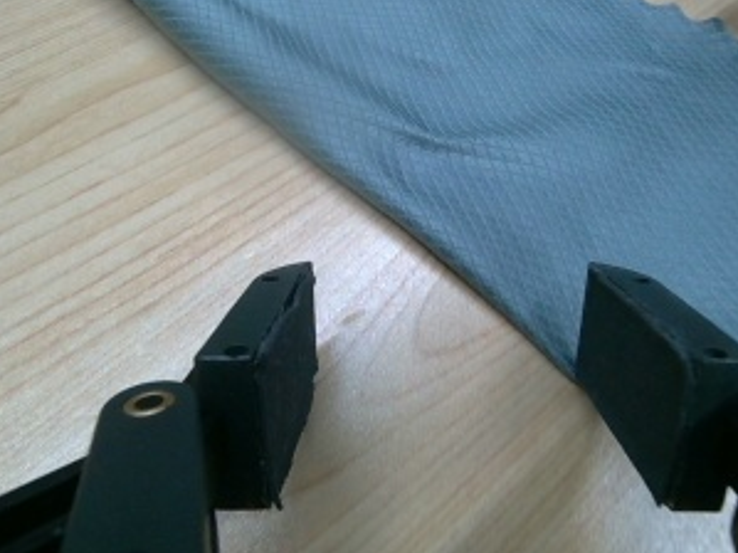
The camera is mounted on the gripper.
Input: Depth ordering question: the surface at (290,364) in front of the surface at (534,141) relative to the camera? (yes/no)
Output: yes
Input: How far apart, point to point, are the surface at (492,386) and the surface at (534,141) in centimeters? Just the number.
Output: 6.8
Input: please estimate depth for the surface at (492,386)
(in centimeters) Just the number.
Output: 10.5
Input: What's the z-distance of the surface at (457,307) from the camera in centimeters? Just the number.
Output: 11.4
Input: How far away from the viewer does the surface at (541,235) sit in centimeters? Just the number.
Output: 12.3
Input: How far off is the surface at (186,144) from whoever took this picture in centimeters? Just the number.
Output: 14.2
